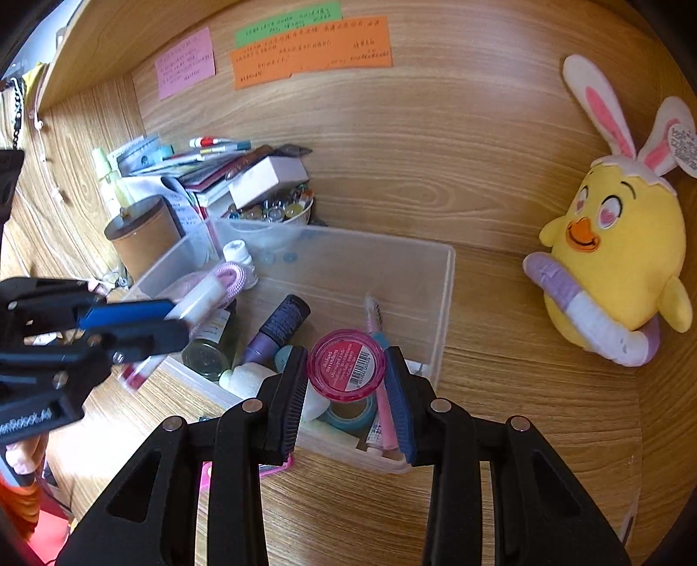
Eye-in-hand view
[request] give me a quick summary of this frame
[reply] A black gripper holds a round pink container over a clear plastic bin of bottles and tubes on a wooden surface, with another gripper at left holding a tube and a yellow plush toy with bunny ears at right.
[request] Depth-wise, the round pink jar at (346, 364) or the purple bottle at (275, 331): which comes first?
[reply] The closer one is the round pink jar.
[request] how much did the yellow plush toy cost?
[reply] Can't tell from the photo.
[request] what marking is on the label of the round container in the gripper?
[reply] It has a black-and-white barcode along with some small printed text.
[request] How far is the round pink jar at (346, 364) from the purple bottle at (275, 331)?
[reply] About 0.107 m, straight-line.
